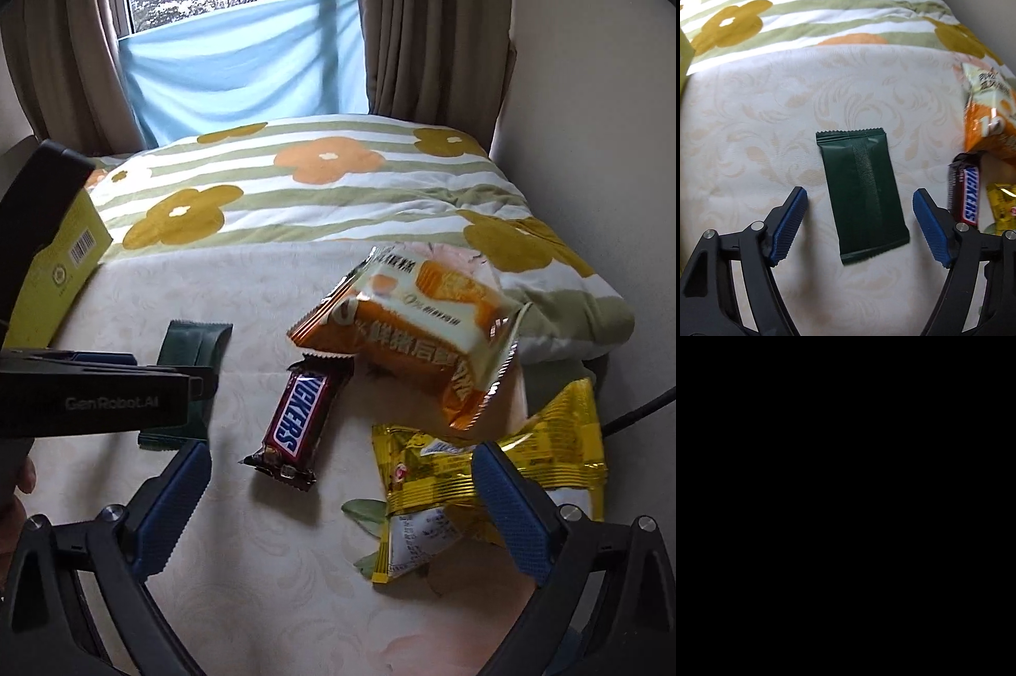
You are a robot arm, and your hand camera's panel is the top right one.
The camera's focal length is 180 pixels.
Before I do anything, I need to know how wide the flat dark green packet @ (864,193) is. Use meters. 0.053
